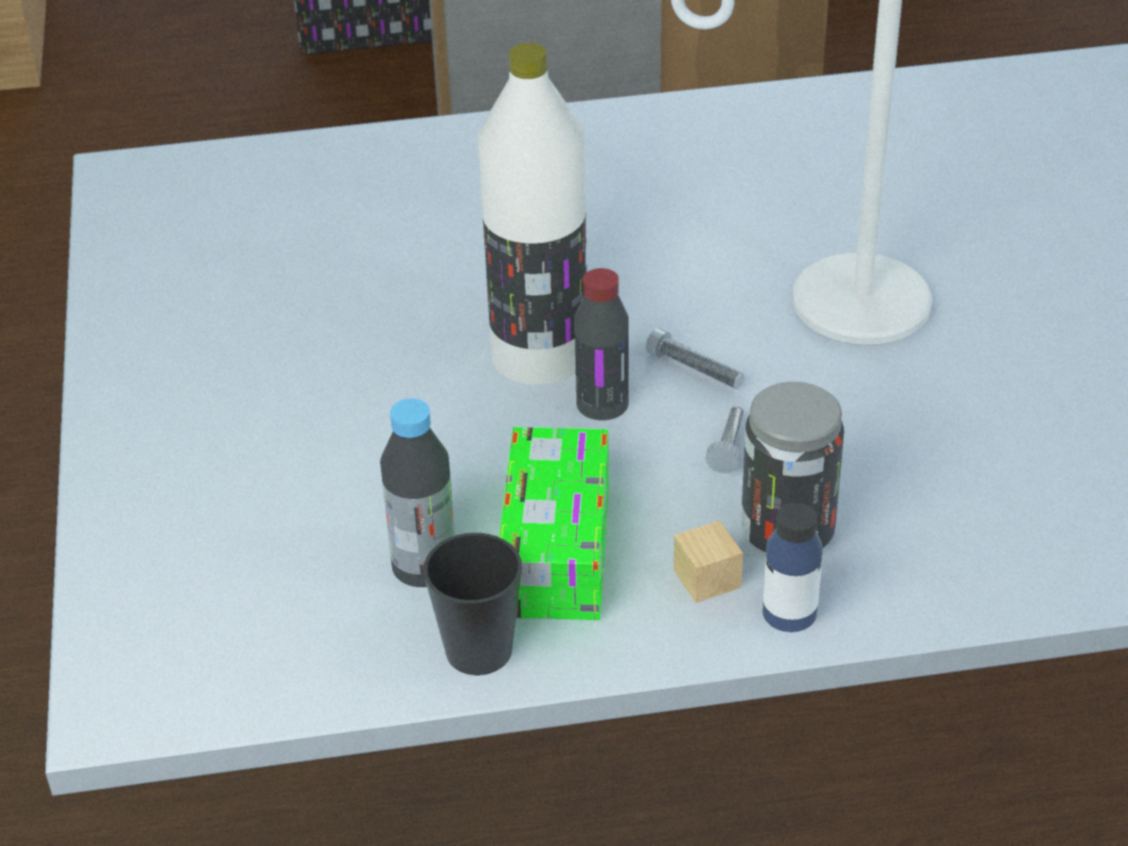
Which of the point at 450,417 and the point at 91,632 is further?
the point at 450,417

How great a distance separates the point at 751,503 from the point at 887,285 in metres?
0.36

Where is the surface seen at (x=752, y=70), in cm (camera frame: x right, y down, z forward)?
(29.6, -55.4, 314.1)

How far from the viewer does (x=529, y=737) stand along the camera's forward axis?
2.62 meters

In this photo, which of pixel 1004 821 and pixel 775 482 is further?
pixel 1004 821

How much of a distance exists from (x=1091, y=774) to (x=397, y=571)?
4.277ft

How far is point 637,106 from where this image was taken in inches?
83.09

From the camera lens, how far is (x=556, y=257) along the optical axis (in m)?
1.69

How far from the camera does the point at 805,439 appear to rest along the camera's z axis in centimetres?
151.9

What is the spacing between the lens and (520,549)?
1529mm

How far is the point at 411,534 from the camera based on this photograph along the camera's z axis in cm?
155.0

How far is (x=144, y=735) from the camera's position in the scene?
1481mm

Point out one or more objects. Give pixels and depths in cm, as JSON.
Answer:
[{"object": "bottle", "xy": [415, 491], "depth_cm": 151.9}, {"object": "jar", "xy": [791, 458], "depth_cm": 152.9}]

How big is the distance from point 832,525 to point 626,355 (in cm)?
23.7

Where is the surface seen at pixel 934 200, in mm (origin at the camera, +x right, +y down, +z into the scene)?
(365, -219, 1970)

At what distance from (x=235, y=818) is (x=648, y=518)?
110.1 centimetres

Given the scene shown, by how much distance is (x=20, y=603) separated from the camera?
2828 mm

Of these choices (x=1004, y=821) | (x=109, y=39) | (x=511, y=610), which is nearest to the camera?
(x=511, y=610)
